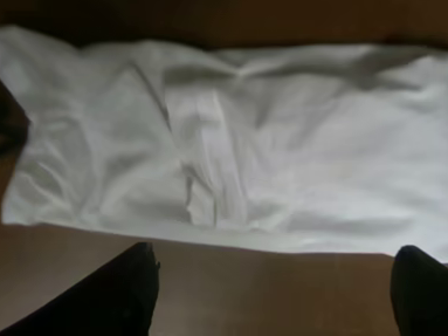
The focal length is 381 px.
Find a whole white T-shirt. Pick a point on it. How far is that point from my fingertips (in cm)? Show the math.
Where the fingertips would meet: pixel (272, 263), depth: about 9.5 cm
Whole white T-shirt: pixel (236, 154), depth: about 33.2 cm
Ahead = object depth - fingertip depth = 33.2 - 9.5 = 23.7 cm
Right of the fingertips: about -3.2 cm
Down from the fingertips: about -0.9 cm
Straight-line distance = sqrt(ahead^2 + right^2 + down^2) = sqrt(23.7^2 + (-3.2)^2 + (-0.9)^2) = 23.9 cm
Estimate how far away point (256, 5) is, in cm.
31.8
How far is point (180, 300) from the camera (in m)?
0.359
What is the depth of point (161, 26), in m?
0.349
